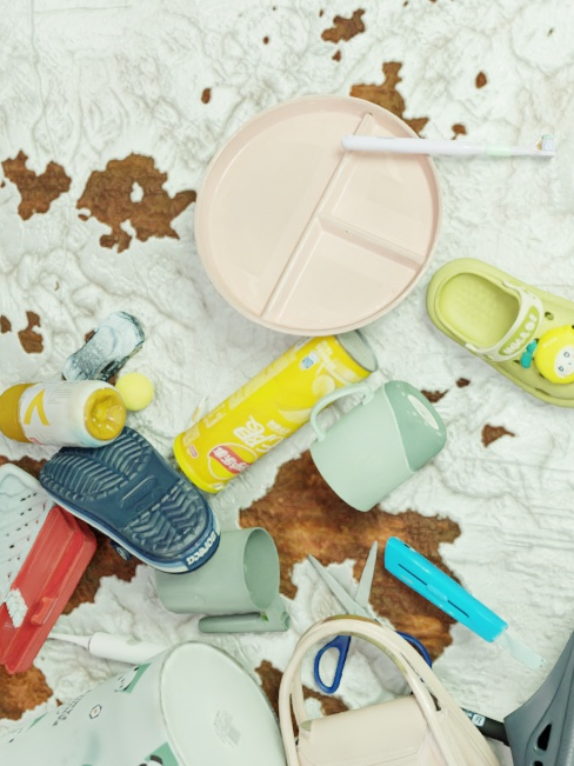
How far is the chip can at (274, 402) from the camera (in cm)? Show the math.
Opposite edges: (184, 474), (362, 336)
True size across the view ≈ 22.0 cm
Size in pixels = √((362 − 184)² + (474 − 336)²) = 225 px
Focal length ≈ 1080 px
Distance = focal length × true size ÷ size in pixels = 1080 × 22.0 ÷ 225 = 105.6 cm
